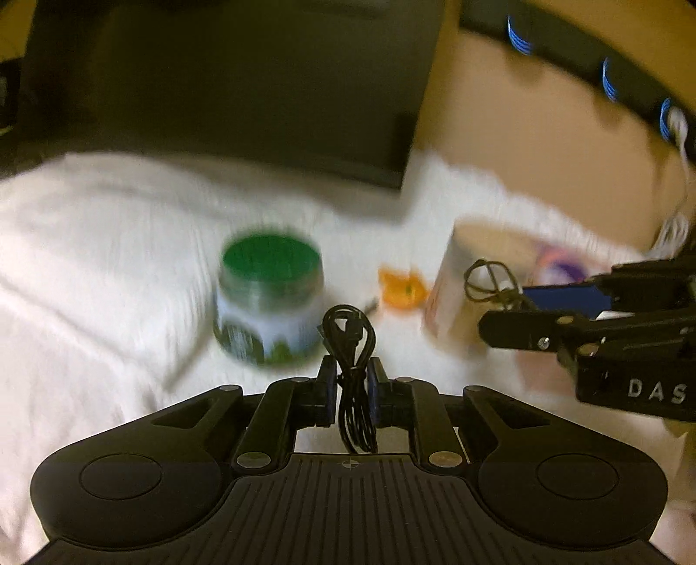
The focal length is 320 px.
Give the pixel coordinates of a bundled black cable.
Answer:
[350, 343]

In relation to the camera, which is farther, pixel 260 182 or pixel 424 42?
pixel 260 182

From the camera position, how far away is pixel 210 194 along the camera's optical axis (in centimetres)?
34.5

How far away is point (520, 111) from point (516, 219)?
0.531 feet

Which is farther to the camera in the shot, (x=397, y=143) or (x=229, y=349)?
(x=397, y=143)

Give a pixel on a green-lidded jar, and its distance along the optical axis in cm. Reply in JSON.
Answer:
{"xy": [270, 296], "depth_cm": 19.6}

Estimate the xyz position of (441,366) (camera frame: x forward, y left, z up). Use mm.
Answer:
(263, -78, -62)

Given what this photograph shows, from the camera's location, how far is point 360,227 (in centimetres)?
39.2

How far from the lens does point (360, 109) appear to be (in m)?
0.292

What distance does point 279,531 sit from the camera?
0.042 meters

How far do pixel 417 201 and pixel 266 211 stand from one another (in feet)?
0.642

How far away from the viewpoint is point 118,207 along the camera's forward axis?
12.72 inches

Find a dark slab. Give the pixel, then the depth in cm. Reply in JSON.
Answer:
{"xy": [244, 95], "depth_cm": 29.6}

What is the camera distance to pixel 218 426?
0.239ft

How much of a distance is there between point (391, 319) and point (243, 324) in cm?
14.4

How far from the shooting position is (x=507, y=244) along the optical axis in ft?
0.808

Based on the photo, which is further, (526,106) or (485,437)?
(526,106)

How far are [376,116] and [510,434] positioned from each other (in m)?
0.312

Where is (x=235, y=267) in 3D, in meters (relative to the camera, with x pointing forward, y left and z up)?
(0.196, 0.071, 0.016)

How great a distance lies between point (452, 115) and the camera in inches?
15.60
